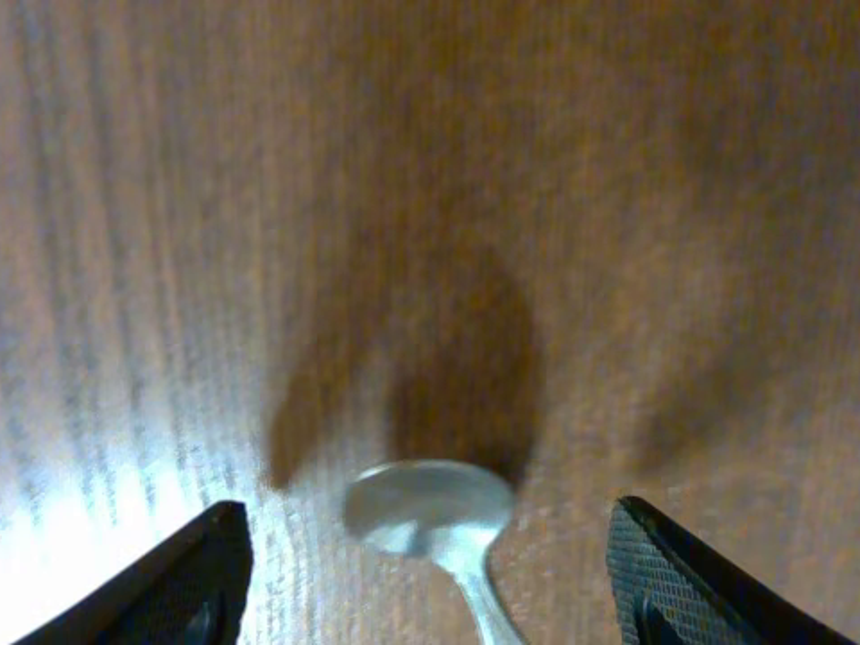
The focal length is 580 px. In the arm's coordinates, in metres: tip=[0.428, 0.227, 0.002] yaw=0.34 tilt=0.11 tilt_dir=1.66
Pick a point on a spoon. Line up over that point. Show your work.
Spoon: pixel (429, 504)
Where the gripper would land: (427, 492)
Error right in the image ≈ 0.001 m
Error up in the image ≈ -0.003 m
Image right, in the arm's axes = (cos(yaw), sin(yaw)) = (cos(0.34), sin(0.34)) = (0.943, 0.333)
Image up, in the arm's axes = (-sin(yaw), cos(yaw)) = (-0.333, 0.943)
Move = error right × image right + error up × image up = 0.001 × (0.943, 0.333) + (-0.003) × (-0.333, 0.943) = (0.002, -0.002) m
Goal = tip + move = (0.428, 0.227) + (0.002, -0.002) = (0.430, 0.225) m
Distance to move = √(0.002² + (-0.002)²) = 0.003 m
Lined up before moving (within 0.02 m)? 0.003 < 0.02, so yes
